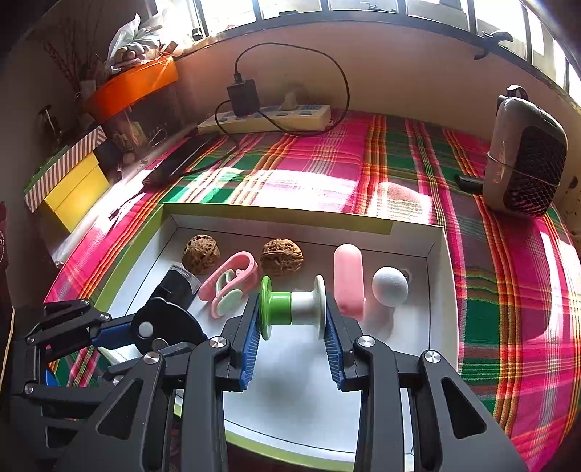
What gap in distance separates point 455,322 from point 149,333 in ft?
0.544

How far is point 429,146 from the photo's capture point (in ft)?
0.872

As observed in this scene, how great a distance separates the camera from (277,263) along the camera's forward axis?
5.74 inches

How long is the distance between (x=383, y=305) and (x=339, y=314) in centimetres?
5.7

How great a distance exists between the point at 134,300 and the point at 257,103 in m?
0.384

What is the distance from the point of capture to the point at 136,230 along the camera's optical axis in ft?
0.773

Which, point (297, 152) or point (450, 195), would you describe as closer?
point (450, 195)

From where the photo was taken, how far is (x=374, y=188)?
0.694 ft

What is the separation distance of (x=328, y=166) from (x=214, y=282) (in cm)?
18.2

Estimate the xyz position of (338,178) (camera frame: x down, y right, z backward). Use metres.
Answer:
(-0.071, 0.054, -0.231)

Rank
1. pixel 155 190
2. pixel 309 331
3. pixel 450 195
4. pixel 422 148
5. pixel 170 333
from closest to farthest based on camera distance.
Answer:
pixel 170 333, pixel 309 331, pixel 450 195, pixel 422 148, pixel 155 190

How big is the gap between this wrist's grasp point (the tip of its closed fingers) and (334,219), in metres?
0.065

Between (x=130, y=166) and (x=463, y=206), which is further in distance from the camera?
(x=130, y=166)

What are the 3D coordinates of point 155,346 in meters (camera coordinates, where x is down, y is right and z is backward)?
(0.057, -0.074, -0.098)

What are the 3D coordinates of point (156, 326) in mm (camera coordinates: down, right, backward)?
(47, -74, -103)

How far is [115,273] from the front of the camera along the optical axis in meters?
0.144

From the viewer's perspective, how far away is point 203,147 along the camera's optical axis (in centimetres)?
33.3

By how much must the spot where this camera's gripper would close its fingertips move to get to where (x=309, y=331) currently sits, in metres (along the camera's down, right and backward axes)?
(0.019, 0.012, -0.004)

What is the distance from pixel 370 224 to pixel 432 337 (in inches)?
3.44

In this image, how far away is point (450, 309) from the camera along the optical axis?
9.7 centimetres

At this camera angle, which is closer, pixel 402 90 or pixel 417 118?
pixel 402 90

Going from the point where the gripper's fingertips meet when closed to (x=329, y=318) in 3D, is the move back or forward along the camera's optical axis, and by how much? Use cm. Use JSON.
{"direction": "back", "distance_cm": 3.5}

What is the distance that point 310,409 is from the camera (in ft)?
0.333

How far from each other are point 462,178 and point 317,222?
0.664 ft

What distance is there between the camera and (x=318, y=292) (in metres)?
0.101

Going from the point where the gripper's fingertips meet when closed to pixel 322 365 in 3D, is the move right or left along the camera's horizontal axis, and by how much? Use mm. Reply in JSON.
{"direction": "right", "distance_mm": 19}

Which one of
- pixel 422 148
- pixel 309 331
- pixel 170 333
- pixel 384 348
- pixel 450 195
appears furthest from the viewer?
pixel 422 148
